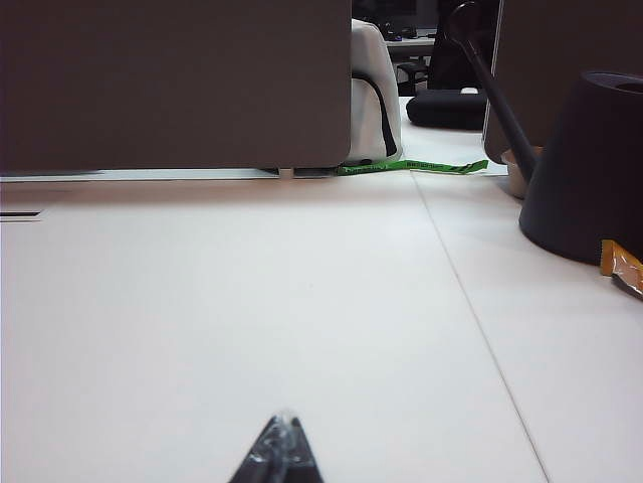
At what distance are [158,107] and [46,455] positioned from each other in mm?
506

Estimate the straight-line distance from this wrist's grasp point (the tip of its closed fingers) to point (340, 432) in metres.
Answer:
0.211

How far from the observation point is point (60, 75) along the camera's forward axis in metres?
0.639

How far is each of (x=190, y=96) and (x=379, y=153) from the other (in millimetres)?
306

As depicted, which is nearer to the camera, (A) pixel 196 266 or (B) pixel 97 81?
(A) pixel 196 266

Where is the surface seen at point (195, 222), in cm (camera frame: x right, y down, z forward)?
(-16.6, -2.2, 57.7)

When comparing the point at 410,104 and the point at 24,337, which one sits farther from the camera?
the point at 410,104

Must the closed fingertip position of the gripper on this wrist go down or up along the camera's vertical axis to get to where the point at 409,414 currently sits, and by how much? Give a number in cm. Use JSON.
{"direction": "down", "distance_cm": 7.7}

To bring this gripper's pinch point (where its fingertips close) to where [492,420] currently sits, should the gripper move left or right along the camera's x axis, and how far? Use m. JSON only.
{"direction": "right", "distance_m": 0.116}

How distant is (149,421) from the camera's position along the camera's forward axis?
0.299m

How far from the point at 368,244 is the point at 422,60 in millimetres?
3461

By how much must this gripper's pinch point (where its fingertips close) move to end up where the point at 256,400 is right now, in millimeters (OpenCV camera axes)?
(-39, 73, 218)

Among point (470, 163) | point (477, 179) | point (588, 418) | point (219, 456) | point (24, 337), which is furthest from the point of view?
point (470, 163)

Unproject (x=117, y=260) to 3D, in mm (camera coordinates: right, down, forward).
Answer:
(-226, 22, 493)

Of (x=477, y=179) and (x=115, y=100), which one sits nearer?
(x=115, y=100)

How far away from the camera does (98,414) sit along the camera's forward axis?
305 millimetres

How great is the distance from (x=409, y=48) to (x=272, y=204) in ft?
10.930

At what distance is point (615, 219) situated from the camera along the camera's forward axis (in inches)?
17.55

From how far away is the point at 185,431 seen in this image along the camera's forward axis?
0.291m

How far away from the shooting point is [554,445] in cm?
27.8

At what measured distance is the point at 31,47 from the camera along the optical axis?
2.036ft

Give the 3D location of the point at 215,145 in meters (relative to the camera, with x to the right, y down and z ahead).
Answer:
(-0.168, -0.142, 0.687)

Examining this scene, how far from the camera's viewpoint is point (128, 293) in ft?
1.429

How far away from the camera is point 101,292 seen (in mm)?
438

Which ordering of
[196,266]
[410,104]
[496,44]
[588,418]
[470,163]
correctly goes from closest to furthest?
[588,418] < [196,266] < [496,44] < [470,163] < [410,104]

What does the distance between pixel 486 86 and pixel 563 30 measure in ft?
0.418

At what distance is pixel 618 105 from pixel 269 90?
0.426 meters
